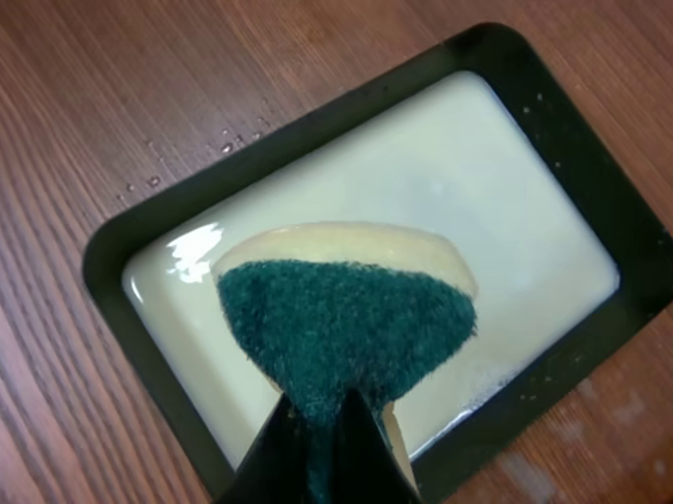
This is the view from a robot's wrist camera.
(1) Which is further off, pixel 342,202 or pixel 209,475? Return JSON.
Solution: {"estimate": "pixel 342,202"}
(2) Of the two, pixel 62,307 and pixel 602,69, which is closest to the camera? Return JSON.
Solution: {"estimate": "pixel 62,307"}
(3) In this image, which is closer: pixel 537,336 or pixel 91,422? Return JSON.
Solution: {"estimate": "pixel 91,422"}
